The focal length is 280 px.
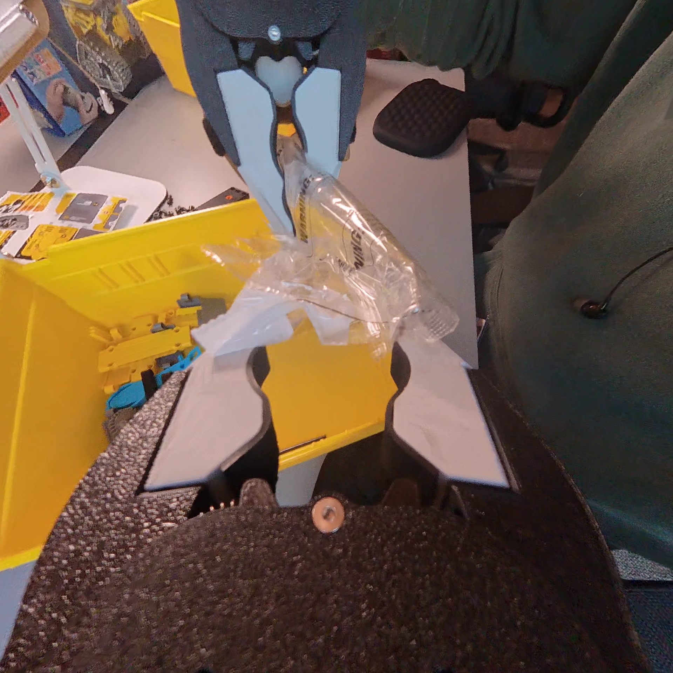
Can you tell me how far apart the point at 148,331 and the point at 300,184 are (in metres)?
0.233

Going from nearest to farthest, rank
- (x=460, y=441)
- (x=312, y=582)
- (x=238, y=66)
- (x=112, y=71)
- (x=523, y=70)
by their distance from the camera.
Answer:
1. (x=312, y=582)
2. (x=460, y=441)
3. (x=238, y=66)
4. (x=523, y=70)
5. (x=112, y=71)

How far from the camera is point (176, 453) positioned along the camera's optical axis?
0.067 m

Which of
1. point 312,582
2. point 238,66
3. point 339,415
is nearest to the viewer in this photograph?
point 312,582

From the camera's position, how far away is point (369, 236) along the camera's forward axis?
0.111 metres

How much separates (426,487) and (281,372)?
0.228m

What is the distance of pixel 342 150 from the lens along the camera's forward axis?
164 millimetres

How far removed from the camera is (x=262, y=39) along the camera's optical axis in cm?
13.9

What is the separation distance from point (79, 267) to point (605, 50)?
19.42 inches

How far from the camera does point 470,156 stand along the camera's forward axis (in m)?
1.303

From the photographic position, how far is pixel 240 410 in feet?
0.256

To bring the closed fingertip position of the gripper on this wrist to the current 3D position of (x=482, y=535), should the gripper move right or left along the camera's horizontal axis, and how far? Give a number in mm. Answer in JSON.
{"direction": "right", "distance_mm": 26}

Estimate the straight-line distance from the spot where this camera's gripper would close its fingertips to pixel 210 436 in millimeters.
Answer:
96

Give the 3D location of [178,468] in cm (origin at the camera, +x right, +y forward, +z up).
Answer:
(-3.5, 6.4, -3.0)

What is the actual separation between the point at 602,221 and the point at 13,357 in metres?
0.428

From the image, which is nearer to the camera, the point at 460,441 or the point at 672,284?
the point at 460,441

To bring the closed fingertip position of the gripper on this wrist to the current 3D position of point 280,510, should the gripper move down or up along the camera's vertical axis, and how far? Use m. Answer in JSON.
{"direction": "down", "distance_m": 0.047}

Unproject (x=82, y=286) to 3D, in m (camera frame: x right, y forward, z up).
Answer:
(-0.227, 0.252, 0.045)

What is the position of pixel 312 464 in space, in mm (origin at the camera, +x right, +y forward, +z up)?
(-21, 248, -112)

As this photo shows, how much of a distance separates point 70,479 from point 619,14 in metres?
0.558

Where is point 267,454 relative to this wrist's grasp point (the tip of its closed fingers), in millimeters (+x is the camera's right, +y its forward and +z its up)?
(-17, -82, -44)

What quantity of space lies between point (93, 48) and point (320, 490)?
69.3 cm

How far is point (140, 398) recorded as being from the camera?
0.854 ft

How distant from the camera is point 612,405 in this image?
189 millimetres

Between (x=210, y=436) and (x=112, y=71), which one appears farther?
(x=112, y=71)

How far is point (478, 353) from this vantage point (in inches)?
12.29

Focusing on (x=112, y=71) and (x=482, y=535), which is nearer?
(x=482, y=535)
